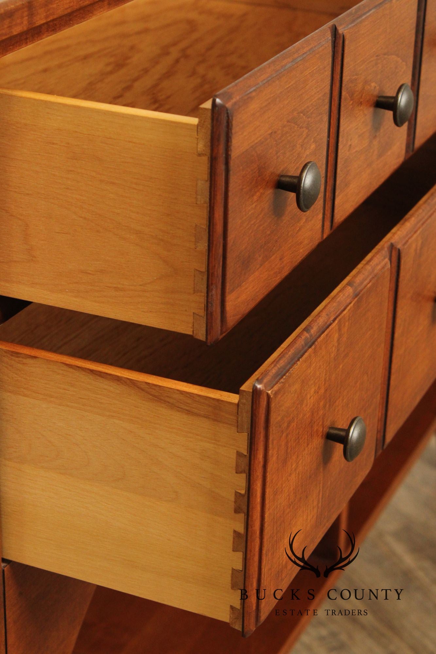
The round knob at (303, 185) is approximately 3.2cm in width.
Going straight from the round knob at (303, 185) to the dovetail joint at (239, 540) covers 23.4cm.
